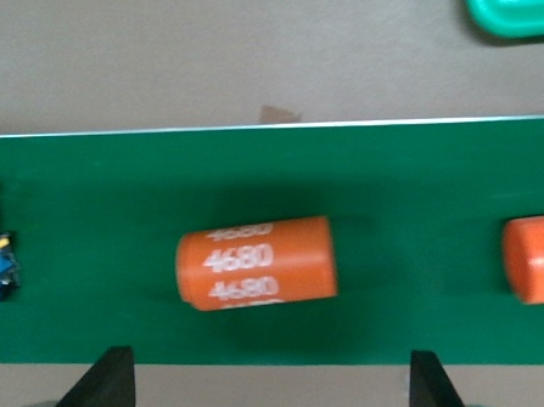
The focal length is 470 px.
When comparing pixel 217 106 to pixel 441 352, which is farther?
pixel 217 106

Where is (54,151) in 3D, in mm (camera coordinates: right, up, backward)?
(-128, 31, -287)

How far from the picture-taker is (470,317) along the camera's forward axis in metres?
0.27

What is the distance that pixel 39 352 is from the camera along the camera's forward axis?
0.32 meters

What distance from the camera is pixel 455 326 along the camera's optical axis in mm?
274

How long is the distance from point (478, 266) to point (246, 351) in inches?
5.88

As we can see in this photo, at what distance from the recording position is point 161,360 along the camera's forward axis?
0.30 meters

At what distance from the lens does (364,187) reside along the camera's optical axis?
10.46 inches

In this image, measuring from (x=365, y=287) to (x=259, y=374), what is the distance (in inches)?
5.93

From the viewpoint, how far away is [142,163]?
11.08 inches

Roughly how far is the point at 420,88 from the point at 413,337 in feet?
0.54

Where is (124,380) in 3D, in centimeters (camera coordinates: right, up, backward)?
(-4.5, -5.4, -14.8)

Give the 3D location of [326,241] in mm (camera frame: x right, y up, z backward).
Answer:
(29, -20, -246)

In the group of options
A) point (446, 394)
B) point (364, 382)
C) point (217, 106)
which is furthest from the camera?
point (364, 382)

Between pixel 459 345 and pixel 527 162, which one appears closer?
pixel 527 162

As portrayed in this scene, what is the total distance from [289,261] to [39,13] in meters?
0.26

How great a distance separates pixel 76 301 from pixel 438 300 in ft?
0.73

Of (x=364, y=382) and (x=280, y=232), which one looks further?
(x=364, y=382)

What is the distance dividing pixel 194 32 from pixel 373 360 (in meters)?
0.25

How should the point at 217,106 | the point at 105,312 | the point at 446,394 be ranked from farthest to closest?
1. the point at 217,106
2. the point at 105,312
3. the point at 446,394

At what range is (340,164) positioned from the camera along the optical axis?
0.870 feet

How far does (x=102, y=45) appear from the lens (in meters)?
0.34

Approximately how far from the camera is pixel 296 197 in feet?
0.89
